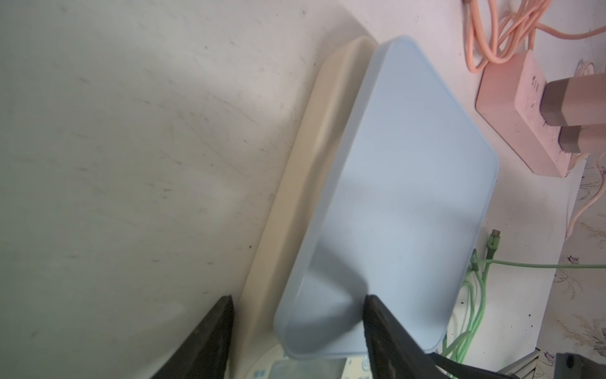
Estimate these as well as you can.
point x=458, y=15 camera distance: 15.1 centimeters
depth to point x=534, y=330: 45.8 centimeters
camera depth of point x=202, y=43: 7.5 centimeters
